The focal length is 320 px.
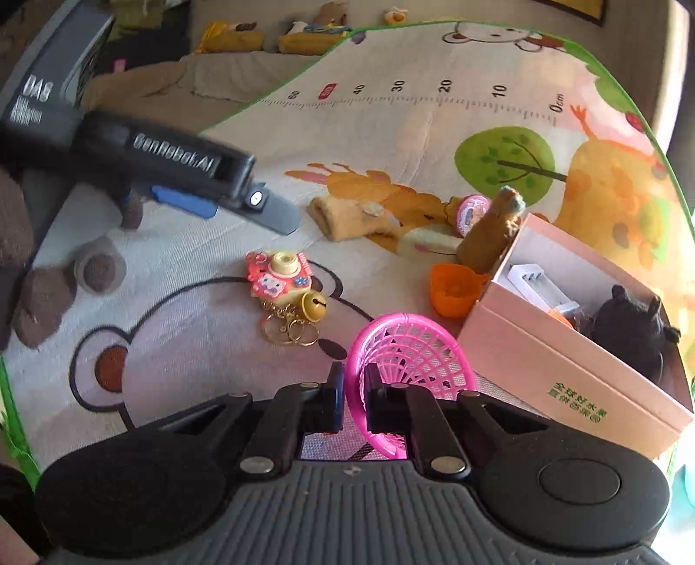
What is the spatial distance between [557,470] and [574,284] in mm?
336

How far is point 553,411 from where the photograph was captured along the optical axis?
0.601 ft

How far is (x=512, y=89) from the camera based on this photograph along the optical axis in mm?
419

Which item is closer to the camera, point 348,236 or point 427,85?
point 348,236

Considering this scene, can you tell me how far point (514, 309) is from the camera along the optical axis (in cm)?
17.7

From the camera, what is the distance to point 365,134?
559mm

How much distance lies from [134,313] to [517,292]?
13.56 inches

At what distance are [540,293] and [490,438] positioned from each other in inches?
11.35

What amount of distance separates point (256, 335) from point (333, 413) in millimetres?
125

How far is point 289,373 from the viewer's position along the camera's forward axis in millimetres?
190

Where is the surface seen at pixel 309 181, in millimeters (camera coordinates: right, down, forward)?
(-55, -145, 405)

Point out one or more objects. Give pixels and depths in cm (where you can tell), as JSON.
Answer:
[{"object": "pink plastic mesh scoop", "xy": [411, 354]}, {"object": "open pink cardboard box", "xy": [560, 365], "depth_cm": 16.8}, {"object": "black plush toy", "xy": [626, 330], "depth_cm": 20.7}, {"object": "orange plastic cup", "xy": [456, 288], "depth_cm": 25.8}]

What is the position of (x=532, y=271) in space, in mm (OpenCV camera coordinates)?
(195, -23, 312)

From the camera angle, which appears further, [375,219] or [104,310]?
[375,219]

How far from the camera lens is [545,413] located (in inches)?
7.39

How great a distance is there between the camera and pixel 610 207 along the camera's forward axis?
1.138 feet

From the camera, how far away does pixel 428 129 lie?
1.628 ft
